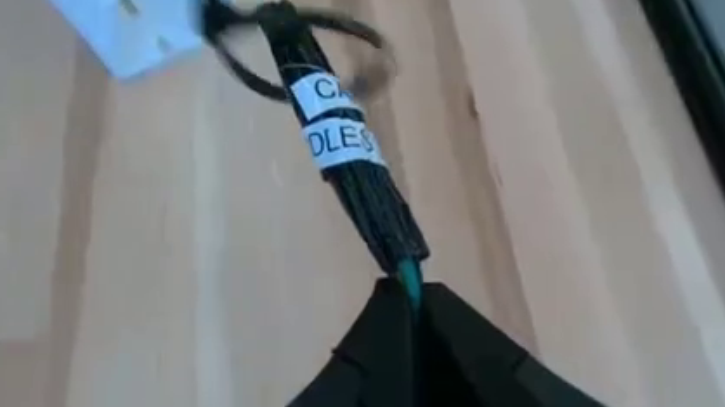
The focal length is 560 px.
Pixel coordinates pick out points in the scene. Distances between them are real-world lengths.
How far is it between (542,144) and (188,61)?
168 millimetres

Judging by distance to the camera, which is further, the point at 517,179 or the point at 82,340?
the point at 517,179

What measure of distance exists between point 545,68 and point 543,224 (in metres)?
0.098

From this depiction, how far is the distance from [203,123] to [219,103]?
1.3 cm

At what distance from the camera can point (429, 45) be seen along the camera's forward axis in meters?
0.285

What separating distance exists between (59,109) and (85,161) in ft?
0.081

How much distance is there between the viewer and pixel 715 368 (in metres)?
0.239

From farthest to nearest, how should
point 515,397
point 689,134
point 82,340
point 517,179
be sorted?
point 689,134
point 517,179
point 82,340
point 515,397

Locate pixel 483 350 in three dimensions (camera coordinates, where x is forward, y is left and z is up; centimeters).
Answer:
(7.6, -1.7, -2.0)

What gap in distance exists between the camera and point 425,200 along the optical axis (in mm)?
239

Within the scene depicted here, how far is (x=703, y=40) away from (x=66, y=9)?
0.335m

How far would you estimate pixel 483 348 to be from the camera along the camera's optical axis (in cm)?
7.7

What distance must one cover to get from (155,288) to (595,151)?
218 mm

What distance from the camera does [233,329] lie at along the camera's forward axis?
7.48 inches

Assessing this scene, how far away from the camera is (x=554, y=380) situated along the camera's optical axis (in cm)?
6.8

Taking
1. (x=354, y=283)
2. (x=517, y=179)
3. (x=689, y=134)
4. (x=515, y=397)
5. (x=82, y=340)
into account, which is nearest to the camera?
(x=515, y=397)

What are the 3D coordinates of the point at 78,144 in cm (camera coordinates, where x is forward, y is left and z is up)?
(20.6, 10.4, 2.1)

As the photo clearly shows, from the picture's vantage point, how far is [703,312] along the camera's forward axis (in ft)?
0.830

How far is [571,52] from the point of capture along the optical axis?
316 millimetres

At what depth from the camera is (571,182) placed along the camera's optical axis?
268 millimetres

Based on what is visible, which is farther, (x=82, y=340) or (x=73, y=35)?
(x=73, y=35)

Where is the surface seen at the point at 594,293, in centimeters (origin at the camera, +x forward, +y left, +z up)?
(24.0, -10.0, -3.9)
